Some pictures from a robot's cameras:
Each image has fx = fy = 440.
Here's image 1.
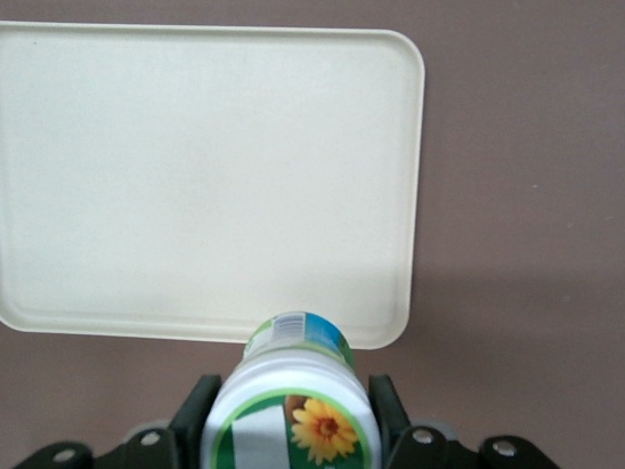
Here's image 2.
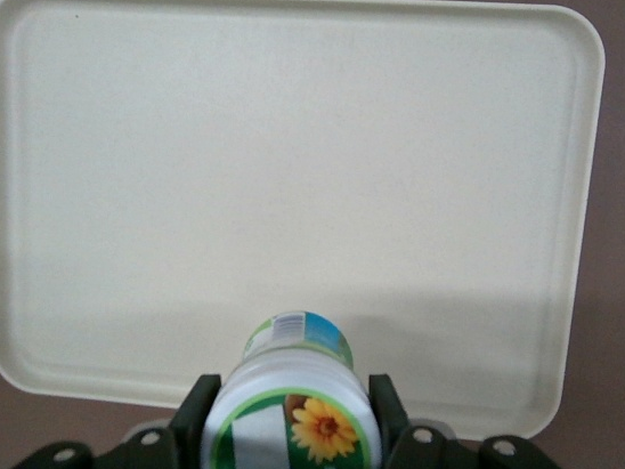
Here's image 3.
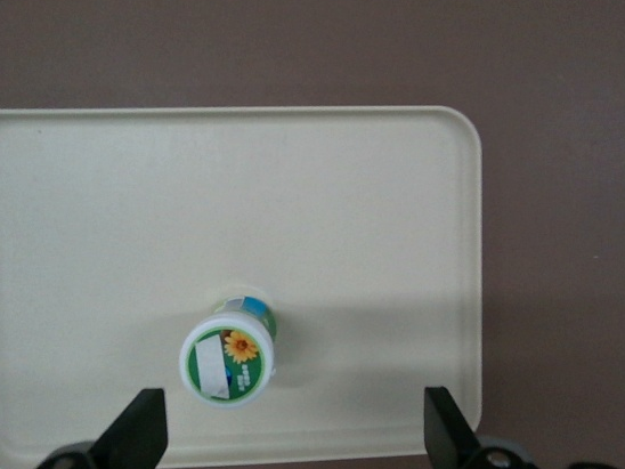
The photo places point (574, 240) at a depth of 35 centimeters.
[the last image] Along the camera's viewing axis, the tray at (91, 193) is 33 centimeters out.
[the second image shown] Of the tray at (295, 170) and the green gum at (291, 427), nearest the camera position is the green gum.
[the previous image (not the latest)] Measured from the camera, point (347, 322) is 29 centimeters away.
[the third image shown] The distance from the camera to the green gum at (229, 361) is 26 centimeters.
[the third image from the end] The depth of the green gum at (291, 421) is 12 centimeters.
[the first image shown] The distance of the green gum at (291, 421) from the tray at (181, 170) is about 30 centimeters.
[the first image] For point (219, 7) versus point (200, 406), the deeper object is point (219, 7).
